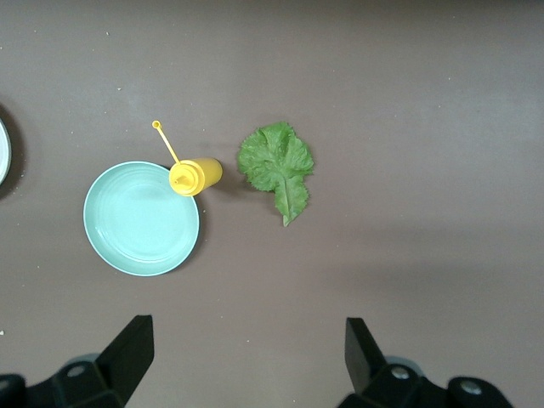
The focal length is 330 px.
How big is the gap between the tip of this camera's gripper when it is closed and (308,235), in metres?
0.419

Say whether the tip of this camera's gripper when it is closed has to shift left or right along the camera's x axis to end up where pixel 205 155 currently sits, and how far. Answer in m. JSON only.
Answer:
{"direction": "left", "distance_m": 0.106}

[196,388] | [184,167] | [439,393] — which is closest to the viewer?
[439,393]

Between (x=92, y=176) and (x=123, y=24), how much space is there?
0.258m

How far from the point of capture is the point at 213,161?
0.523 meters

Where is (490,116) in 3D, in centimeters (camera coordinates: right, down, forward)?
(35.7, -14.6, 53.7)

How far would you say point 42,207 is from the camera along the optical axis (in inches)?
22.90

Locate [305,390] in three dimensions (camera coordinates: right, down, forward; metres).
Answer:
(0.060, 0.353, 0.623)

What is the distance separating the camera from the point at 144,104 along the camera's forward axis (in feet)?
1.801

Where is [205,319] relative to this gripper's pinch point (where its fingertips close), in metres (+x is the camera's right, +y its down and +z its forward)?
(-0.116, 0.151, 0.442)

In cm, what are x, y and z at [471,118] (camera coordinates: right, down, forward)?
(32.5, -14.3, 53.8)

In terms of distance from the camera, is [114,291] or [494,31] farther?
[114,291]

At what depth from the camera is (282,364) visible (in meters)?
0.616

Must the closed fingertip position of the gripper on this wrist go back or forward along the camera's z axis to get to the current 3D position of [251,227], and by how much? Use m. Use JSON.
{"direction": "forward", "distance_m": 0.414}

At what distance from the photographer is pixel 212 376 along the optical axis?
0.625 metres

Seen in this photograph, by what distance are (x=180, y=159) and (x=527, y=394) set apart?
2.521ft

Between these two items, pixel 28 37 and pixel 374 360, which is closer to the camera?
pixel 374 360

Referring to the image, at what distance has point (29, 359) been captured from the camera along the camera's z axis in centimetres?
63.0

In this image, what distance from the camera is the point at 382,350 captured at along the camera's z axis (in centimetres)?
60.6

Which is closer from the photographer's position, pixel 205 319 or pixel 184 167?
pixel 184 167

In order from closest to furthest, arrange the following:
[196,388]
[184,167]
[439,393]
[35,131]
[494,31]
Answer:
[439,393]
[184,167]
[494,31]
[35,131]
[196,388]

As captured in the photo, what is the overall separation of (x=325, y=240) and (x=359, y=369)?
1.503 feet

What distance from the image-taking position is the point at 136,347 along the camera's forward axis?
13.2 centimetres

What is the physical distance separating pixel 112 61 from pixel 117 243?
0.308 metres

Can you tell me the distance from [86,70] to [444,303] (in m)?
0.741

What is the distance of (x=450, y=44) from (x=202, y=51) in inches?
15.73

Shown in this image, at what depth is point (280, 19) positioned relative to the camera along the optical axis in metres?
0.523
